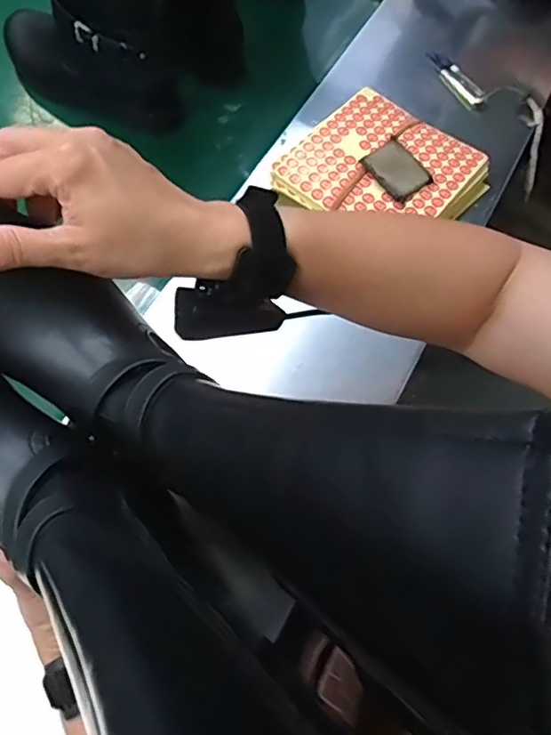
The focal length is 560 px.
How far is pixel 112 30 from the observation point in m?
0.540

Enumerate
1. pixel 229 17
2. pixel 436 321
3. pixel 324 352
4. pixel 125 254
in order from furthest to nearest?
pixel 229 17 > pixel 324 352 > pixel 436 321 > pixel 125 254

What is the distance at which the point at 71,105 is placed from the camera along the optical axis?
0.632 metres

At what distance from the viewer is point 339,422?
0.496ft

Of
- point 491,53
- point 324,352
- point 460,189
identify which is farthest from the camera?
point 491,53

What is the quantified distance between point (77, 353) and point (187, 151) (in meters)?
0.422

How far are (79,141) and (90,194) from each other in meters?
0.027

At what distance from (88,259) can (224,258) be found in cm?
7.1

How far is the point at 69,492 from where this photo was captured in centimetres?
25.8

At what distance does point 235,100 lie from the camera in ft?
2.211

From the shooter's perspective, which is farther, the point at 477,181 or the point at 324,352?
the point at 477,181

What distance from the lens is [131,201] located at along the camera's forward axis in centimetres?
28.2

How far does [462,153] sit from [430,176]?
2.05 inches

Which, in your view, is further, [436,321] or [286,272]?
[436,321]

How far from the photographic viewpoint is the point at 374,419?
141 millimetres

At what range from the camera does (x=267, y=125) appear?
64.5cm

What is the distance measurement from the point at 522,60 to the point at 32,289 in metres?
0.895

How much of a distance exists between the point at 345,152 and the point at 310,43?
1.390m

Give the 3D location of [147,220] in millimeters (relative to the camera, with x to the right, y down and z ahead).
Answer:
(-66, -76, 287)

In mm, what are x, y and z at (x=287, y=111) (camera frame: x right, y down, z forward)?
(14, -296, 644)

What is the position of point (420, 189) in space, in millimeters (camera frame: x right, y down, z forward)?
(147, -180, 564)

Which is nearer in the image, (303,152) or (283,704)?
(283,704)

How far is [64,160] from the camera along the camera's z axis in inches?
10.81
